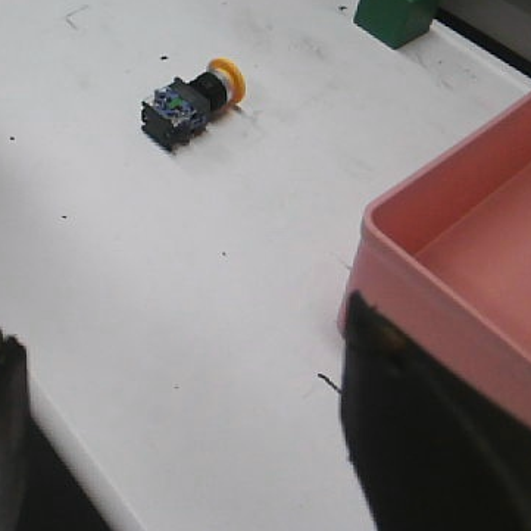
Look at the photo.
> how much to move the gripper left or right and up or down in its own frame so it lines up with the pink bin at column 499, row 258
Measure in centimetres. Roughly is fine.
Right: 21 centimetres / down: 15 centimetres.
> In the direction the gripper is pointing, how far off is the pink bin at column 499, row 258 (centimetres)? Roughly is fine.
34 centimetres.
